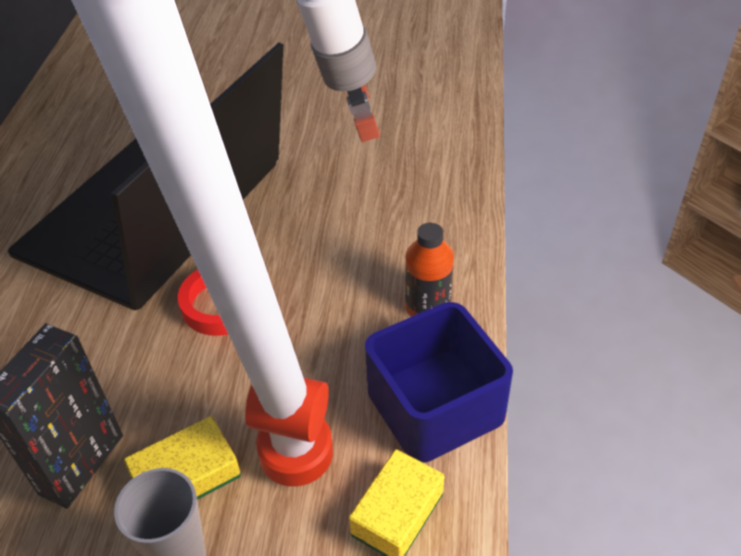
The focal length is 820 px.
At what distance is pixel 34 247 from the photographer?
1.108m

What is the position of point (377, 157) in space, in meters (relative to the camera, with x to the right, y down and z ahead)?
(0.010, -0.181, 1.237)

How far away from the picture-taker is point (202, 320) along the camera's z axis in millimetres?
996

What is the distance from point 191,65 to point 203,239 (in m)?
0.135

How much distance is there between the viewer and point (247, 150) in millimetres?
1117

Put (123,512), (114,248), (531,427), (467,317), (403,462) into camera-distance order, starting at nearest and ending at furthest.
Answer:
(123,512) < (403,462) < (467,317) < (114,248) < (531,427)

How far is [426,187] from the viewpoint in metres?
1.187

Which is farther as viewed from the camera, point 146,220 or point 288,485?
point 146,220

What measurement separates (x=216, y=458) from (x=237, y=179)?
427 millimetres

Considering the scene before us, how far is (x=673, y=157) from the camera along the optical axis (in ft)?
8.728

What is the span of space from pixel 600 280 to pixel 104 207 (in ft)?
5.039

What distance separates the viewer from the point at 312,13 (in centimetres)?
75.7

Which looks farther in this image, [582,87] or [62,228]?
[582,87]

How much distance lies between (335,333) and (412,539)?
0.941 ft

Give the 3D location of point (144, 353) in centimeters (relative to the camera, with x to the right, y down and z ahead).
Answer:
(-27.4, 9.2, 99.4)

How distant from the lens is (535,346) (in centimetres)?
214.9

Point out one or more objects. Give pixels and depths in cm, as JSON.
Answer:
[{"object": "sponge", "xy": [191, 457], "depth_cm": 85.2}, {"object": "cup", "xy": [160, 514], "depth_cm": 79.8}]

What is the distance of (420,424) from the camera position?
826 millimetres
